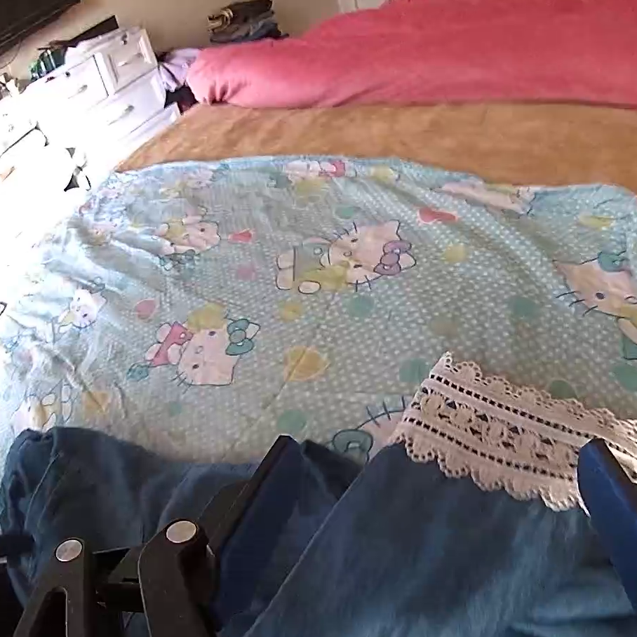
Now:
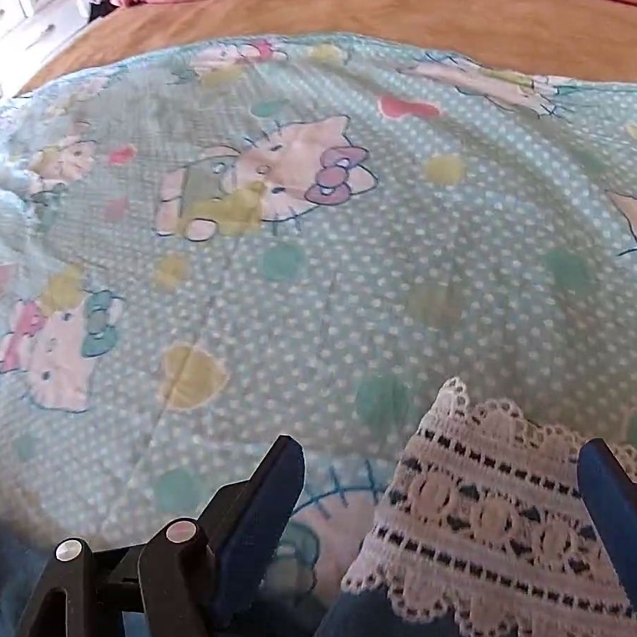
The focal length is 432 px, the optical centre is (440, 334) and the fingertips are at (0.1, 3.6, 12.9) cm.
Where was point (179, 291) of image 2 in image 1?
[297, 320]
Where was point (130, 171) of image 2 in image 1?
[252, 247]
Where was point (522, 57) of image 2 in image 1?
[516, 170]
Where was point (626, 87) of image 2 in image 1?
[580, 188]
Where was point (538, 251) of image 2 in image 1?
[505, 297]
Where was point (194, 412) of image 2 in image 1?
[307, 380]
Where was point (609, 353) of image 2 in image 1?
[542, 349]
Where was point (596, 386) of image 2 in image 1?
[531, 365]
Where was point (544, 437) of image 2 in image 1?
[491, 381]
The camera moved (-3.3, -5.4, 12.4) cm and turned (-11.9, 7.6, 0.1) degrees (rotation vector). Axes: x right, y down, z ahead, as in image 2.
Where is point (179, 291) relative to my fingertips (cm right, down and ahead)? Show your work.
In image 1: (297, 320)
Lens distortion: too large to triangulate
Depth by eye ≈ 16.5 cm
Right of the camera ≈ -11.5 cm
Down from the camera ≈ -1.9 cm
Offset = (right, down, depth) - fingertips = (-11.5, -1.9, 16.5) - (0.1, 3.6, 12.9) = (-11.6, -5.5, 3.6) cm
If I closed now, would that point be between the fingertips? no
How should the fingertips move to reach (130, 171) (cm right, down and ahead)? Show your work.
In image 1: (252, 247)
Lens distortion: too large to triangulate
Depth by eye ≈ 20.9 cm
Right of the camera ≈ -19.9 cm
Down from the camera ≈ -10.4 cm
Offset = (right, down, depth) - fingertips = (-19.9, -10.4, 20.9) - (0.1, 3.6, 12.9) = (-20.0, -14.0, 8.0) cm
If I closed now, would that point be between the fingertips? no
